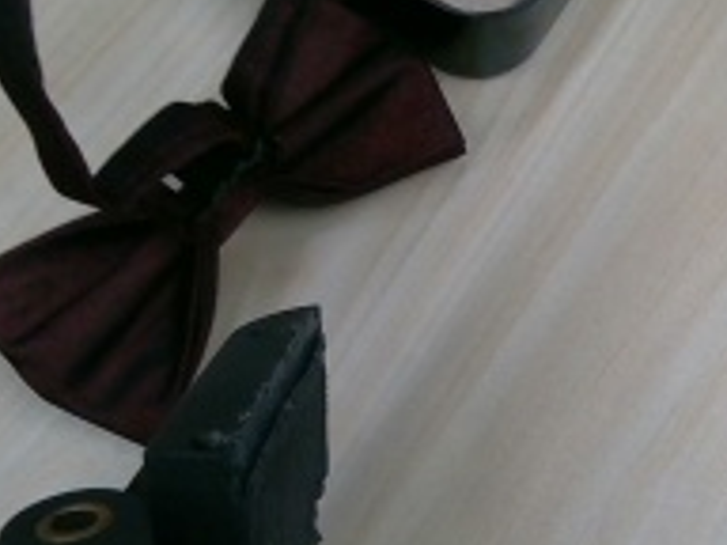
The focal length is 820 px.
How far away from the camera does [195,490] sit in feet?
0.24

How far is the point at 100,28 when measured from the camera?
23.3 centimetres

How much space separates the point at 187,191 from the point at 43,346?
1.96 inches

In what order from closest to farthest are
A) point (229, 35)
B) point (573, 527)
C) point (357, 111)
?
point (573, 527), point (357, 111), point (229, 35)

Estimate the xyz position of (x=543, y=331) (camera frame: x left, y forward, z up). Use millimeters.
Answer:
(-44, 198, -14)

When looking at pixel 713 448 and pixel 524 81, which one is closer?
pixel 713 448

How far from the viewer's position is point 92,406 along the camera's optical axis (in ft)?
0.64

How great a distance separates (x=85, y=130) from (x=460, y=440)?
0.412 feet

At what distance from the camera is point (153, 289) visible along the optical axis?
0.650 feet

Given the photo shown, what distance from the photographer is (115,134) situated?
22.4cm

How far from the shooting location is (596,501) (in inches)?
7.30

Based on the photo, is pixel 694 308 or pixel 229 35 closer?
pixel 694 308

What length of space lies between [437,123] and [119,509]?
15.0 centimetres

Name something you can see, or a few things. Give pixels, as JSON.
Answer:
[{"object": "dark red bow tie", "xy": [213, 225]}]

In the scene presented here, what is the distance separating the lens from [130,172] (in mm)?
166

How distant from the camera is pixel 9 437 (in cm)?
20.4

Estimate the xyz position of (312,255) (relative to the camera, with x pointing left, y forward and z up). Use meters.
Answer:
(0.012, 0.209, 0.004)

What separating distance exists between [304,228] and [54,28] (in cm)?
9.0
